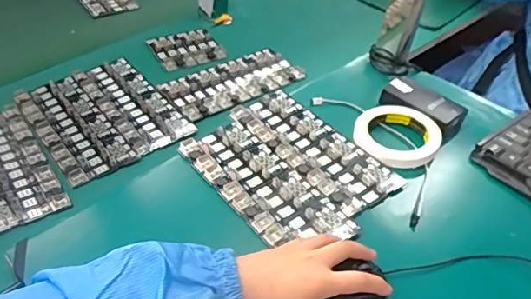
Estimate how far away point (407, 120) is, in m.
0.63
